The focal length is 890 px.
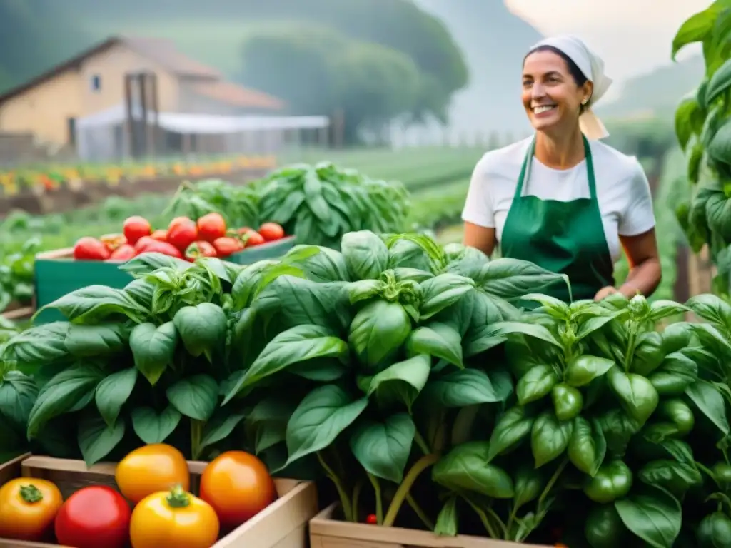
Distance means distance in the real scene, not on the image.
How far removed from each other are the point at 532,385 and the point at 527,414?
5 cm

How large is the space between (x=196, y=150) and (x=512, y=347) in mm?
5021

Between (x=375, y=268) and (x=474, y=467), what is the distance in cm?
33

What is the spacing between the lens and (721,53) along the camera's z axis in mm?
2209

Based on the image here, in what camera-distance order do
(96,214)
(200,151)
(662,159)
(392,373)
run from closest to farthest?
(392,373)
(96,214)
(200,151)
(662,159)

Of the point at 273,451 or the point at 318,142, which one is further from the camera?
the point at 318,142

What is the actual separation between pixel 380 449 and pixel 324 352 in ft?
0.50

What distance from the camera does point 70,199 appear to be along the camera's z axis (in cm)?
496

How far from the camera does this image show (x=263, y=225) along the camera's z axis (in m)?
2.84

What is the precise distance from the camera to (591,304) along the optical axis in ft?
4.27

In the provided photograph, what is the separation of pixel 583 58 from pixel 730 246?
1.89 ft

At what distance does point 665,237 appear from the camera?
625 cm

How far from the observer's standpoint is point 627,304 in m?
1.34

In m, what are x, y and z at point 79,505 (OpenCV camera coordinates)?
(-0.41, 0.34, 1.29)

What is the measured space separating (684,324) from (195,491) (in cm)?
79

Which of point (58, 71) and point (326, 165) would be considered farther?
point (58, 71)

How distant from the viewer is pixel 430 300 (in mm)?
1271

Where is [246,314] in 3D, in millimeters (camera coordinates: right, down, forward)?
(-181, 62, 1360)

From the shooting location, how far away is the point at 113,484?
1402 mm

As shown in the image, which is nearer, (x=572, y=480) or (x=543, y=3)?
(x=572, y=480)

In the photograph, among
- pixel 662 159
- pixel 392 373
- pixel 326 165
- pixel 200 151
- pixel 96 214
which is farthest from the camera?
pixel 662 159

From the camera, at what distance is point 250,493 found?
130cm

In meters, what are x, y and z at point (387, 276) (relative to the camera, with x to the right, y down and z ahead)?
(0.03, 0.00, 1.31)
